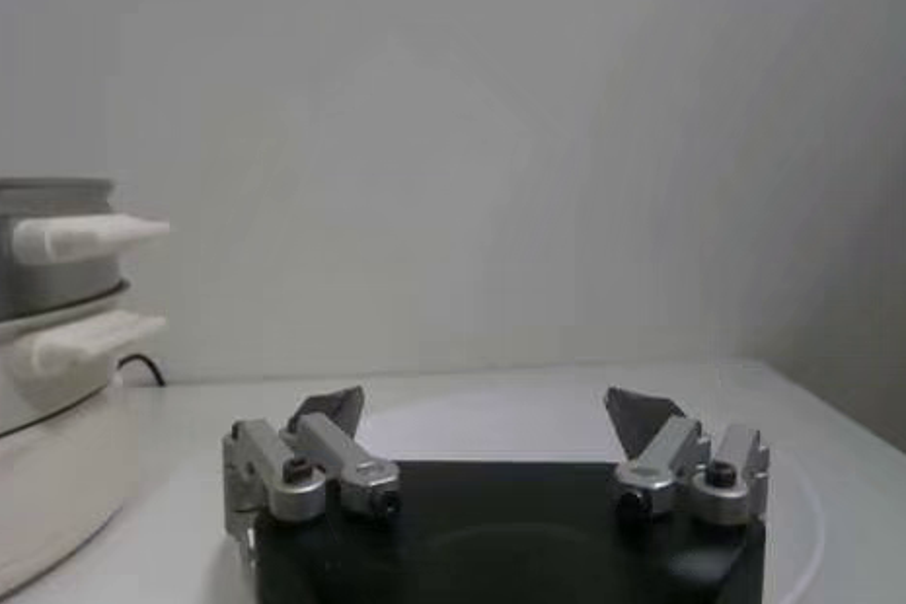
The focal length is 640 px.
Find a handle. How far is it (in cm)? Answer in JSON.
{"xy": [53, 240], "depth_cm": 32.7}
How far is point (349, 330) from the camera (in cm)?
70.6
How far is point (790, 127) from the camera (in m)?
0.682
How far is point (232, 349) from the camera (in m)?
0.708
